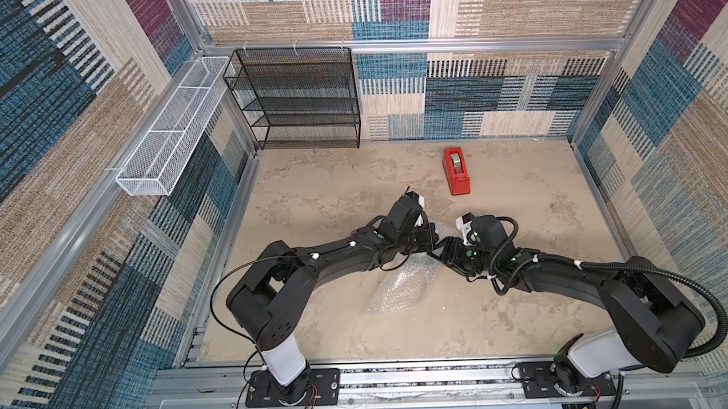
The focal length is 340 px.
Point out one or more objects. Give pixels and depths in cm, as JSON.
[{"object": "aluminium mounting rail", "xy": [488, 388], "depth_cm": 75.1}, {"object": "black wire mesh shelf", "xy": [295, 98], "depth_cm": 112.1}, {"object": "white wire mesh basket", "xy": [157, 162], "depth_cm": 72.2}, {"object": "red tape dispenser", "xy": [453, 159], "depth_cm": 108.0}]
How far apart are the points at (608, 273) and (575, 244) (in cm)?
51.3
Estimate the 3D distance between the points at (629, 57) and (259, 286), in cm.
110.8
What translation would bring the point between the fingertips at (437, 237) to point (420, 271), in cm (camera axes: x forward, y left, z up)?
-4.3, 4.7, -7.6
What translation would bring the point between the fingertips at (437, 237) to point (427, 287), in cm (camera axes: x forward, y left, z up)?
-3.3, 3.0, -12.0
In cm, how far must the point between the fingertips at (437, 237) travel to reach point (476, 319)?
22.1
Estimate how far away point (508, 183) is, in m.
1.11
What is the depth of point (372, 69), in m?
1.04
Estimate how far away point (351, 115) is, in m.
1.15
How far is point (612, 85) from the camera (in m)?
1.05
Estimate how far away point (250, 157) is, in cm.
126.4
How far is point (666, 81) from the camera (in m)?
0.83
